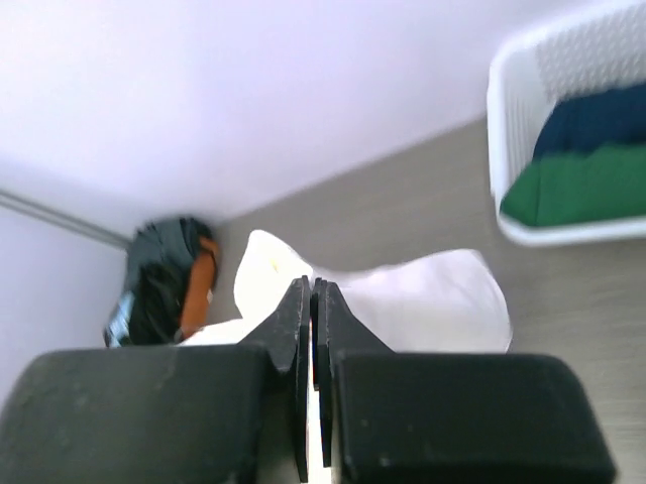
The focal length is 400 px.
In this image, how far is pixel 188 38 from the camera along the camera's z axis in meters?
0.474

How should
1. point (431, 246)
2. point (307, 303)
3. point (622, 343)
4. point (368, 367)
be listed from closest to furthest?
1. point (368, 367)
2. point (307, 303)
3. point (622, 343)
4. point (431, 246)

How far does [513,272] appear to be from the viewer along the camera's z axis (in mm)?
476

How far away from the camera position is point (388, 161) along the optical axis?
0.658 meters

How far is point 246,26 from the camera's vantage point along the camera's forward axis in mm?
458

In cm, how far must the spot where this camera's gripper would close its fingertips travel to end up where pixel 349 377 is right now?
11.6

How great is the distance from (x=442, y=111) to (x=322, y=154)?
20.4 cm

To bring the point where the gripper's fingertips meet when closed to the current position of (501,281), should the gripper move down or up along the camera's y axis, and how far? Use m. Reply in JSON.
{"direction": "down", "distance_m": 0.031}

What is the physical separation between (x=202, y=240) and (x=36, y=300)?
1.168 feet

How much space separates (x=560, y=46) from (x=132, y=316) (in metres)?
0.771

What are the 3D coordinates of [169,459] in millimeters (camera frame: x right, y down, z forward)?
(-12, 16, 29)

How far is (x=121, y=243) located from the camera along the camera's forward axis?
95.9 centimetres

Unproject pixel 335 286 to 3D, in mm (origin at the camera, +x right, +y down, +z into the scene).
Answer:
(4, 15, 131)

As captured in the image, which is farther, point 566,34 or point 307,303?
point 566,34

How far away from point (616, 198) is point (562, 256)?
113 millimetres

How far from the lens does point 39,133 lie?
631mm

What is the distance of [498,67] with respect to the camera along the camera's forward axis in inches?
18.54

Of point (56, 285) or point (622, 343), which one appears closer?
point (622, 343)

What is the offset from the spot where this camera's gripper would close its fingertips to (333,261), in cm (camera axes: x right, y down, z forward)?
(1.8, 1.5, 49.9)

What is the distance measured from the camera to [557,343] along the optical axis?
422 millimetres

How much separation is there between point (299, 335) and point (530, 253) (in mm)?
459

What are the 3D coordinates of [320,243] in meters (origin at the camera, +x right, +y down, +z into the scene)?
(-0.007, 0.003, 0.680)

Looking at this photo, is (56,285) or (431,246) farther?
(56,285)

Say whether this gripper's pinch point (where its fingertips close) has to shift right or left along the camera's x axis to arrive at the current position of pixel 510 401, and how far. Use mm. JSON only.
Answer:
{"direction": "right", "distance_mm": 18}

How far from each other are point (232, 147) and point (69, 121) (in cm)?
25.0

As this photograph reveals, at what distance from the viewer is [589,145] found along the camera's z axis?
412 mm

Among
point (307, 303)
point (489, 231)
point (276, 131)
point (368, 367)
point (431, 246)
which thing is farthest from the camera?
point (276, 131)
